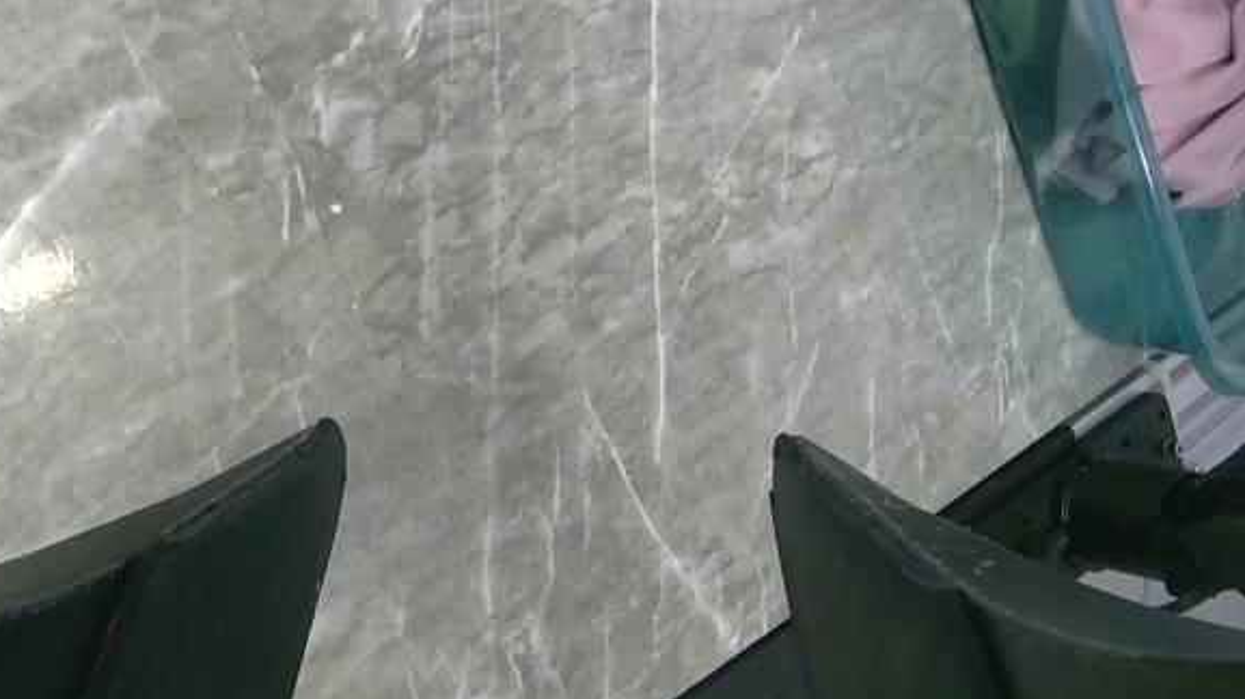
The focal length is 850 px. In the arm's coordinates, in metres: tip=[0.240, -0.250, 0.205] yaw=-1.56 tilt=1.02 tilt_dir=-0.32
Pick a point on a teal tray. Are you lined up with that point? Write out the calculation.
Teal tray: at (1159, 277)
Spot straight below the gripper: (342, 416)
Offset right in the picture ≈ 0.401 m
Offset up in the picture ≈ 0.074 m
Picture right, in the arm's axes = (cos(yaw), sin(yaw)) = (cos(-1.56), sin(-1.56)) = (0.011, -1.000)
Picture up, in the arm's axes = (-sin(yaw), cos(yaw)) = (1.000, 0.011)
Move = offset right × picture right + offset up × picture up = 0.401 × (0.011, -1.000) + 0.074 × (1.000, 0.011) = (0.078, -0.400) m
Goal = tip + move = (0.240, -0.250) + (0.078, -0.400) = (0.318, -0.650) m
Distance to move = √(0.078² + (-0.400)²) = 0.408 m
Lined up (within 0.02 m)? 0.408 ≥ 0.02, so no
